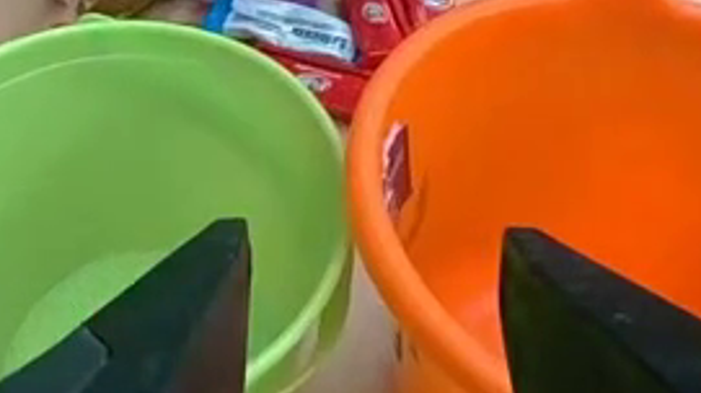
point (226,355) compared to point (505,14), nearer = point (226,355)
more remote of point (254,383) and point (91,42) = point (91,42)
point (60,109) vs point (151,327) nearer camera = point (151,327)
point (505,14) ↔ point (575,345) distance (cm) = 20.6
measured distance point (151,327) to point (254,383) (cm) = 14.0
